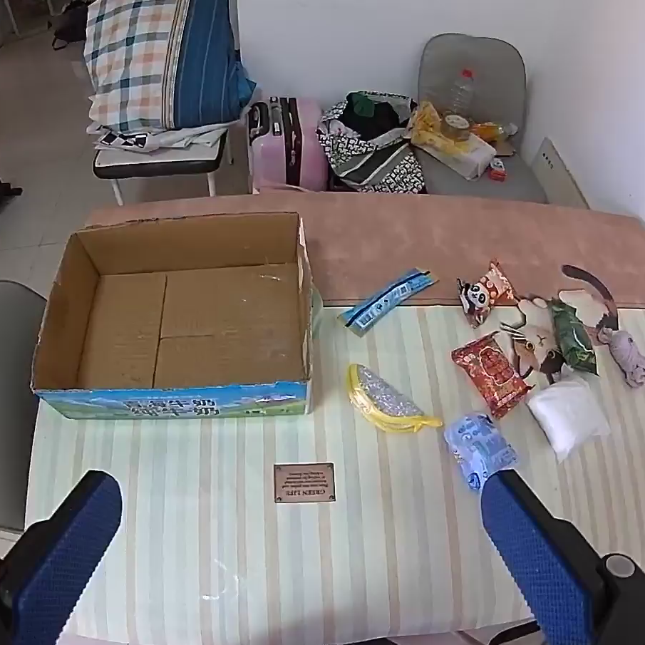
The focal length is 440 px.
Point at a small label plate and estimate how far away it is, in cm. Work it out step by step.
Pixel: (304, 482)
Opposite edges: (274, 484), (334, 482)
Apparent size = √((334 − 274)² + (484 − 482)²) = 60 px
Actual size ≈ 7.4 cm
Distance from the camera = focal length × actual size ÷ apparent size = 440 × 7.4 ÷ 60 = 54.3 cm
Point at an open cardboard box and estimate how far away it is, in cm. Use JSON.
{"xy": [183, 316], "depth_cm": 60.9}
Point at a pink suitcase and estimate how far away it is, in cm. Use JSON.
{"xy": [289, 145], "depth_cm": 116.3}
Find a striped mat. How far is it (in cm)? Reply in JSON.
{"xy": [225, 537], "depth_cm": 47.9}
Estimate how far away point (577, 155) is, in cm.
98.7
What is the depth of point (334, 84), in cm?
124.7
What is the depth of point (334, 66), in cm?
119.0
